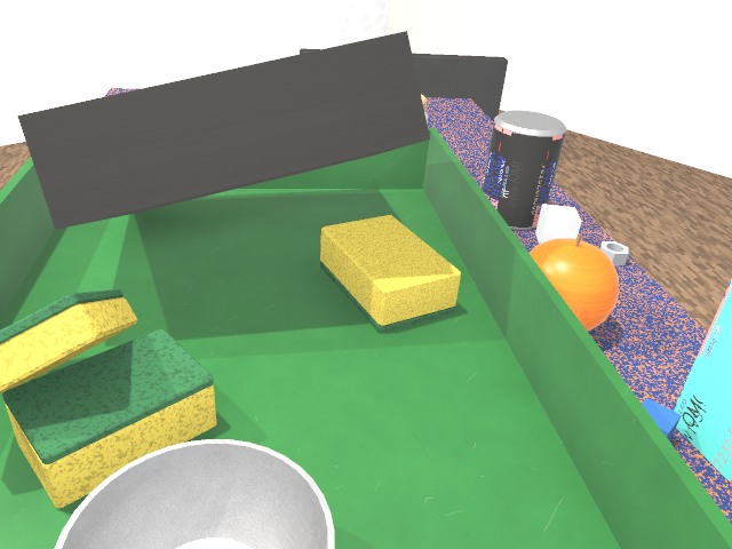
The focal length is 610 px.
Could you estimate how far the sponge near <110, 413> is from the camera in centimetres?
33.2 cm.
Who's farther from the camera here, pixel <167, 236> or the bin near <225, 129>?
Pixel <167, 236>.
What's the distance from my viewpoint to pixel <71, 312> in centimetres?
30.9 cm.
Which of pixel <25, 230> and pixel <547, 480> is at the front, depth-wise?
Pixel <547, 480>.
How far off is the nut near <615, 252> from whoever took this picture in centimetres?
60.0 cm.
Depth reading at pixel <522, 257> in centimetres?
44.8 cm.
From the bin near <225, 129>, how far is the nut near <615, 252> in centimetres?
39.9 cm.
